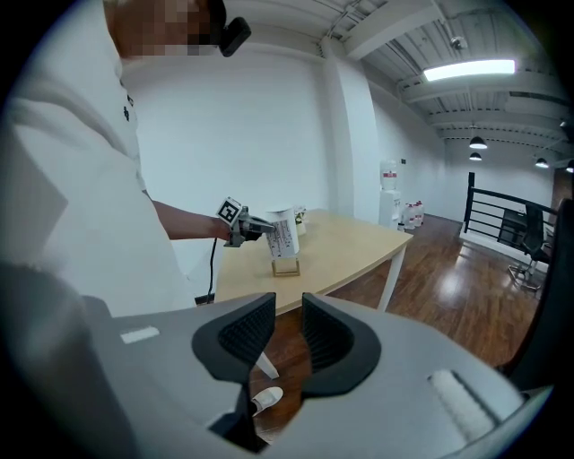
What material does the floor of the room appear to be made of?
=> The floor appears to be made of wood.
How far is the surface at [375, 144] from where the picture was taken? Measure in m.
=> 1.257 metres.
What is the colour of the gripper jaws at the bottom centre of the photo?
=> Black
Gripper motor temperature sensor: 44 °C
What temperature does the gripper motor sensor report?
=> 44 °C
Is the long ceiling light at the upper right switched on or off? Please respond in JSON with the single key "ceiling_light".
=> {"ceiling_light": "on"}
